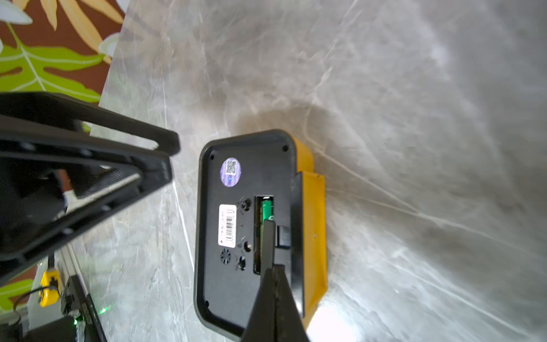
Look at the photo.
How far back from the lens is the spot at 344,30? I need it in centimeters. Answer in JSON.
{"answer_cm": 16}
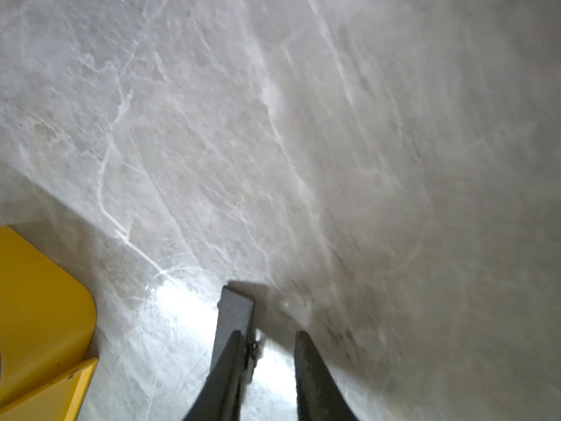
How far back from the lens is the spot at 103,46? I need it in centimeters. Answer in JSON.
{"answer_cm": 12}
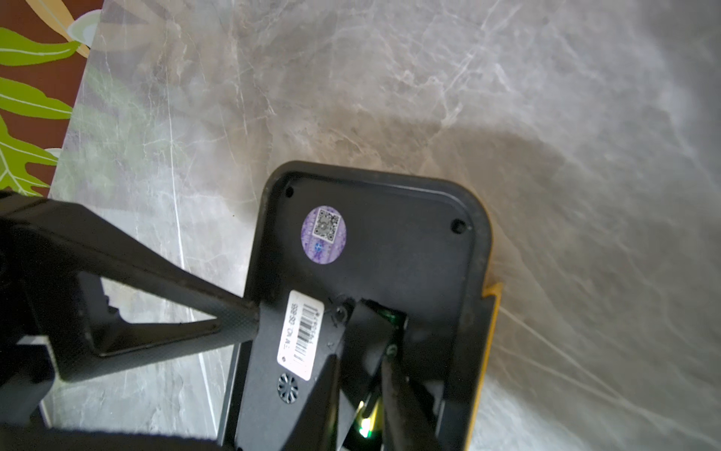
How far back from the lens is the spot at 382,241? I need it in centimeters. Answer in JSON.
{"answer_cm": 10}
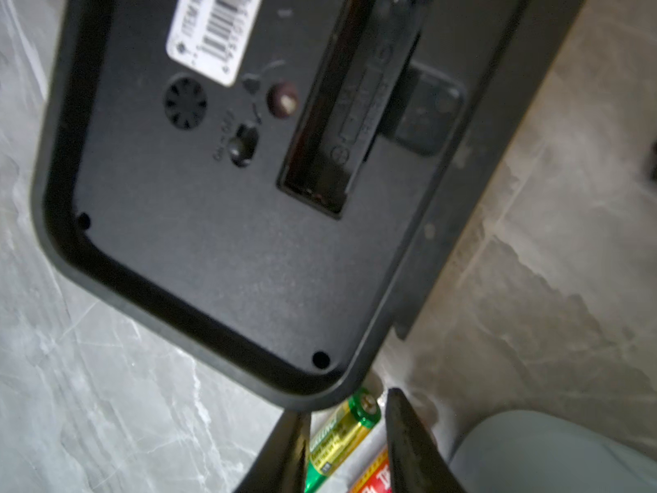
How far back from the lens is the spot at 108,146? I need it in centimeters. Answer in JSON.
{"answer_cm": 8}
